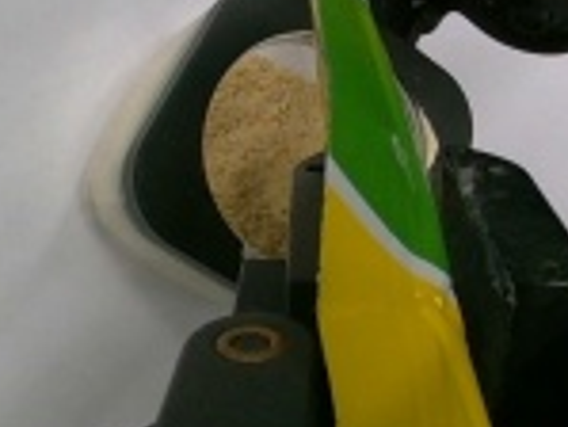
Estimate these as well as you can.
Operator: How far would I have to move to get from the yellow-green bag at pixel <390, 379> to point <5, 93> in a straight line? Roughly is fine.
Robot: Approximately 203 mm.
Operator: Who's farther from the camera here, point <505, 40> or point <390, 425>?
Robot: Point <505, 40>.
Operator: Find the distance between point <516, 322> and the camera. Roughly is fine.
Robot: Approximately 81 mm.
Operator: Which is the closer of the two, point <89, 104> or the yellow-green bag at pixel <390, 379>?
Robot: The yellow-green bag at pixel <390, 379>.
